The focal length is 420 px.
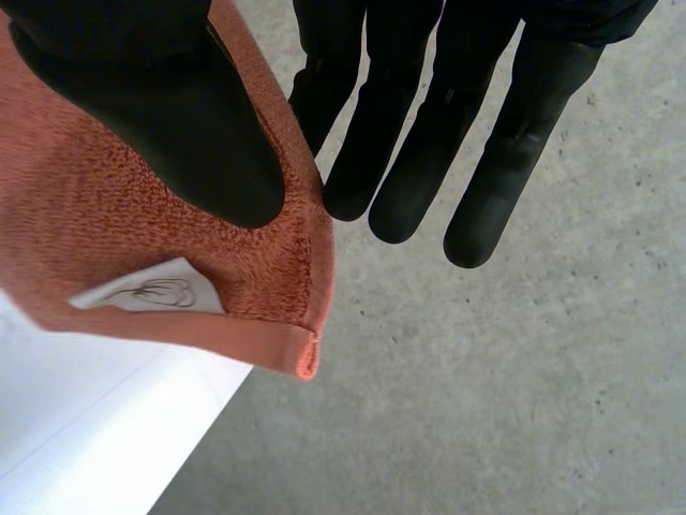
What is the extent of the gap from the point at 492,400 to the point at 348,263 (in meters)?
0.35

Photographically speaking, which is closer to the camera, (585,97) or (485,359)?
(585,97)

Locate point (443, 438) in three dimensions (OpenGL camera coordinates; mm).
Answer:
(192, -341, -778)

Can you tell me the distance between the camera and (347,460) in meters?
0.83

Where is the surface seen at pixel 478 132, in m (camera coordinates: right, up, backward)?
(0.211, 0.184, -0.639)

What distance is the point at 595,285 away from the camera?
66.4 centimetres

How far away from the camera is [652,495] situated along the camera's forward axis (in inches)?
28.87

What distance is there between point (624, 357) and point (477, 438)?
283mm

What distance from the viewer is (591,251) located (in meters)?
0.65

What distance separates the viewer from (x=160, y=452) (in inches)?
19.03

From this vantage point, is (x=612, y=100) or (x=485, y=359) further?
(x=485, y=359)

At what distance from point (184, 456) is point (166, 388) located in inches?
3.34

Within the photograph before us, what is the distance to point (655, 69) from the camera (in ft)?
1.90

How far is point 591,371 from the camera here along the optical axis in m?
0.70

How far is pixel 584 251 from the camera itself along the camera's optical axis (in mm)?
654

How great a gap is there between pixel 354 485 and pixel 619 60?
0.85 metres

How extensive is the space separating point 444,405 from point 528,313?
0.22 meters

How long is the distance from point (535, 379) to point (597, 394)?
103mm

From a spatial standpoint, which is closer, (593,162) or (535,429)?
(593,162)

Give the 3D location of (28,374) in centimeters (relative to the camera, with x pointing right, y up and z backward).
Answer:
(-28.3, -11.0, -38.1)

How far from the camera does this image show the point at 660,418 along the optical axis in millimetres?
698
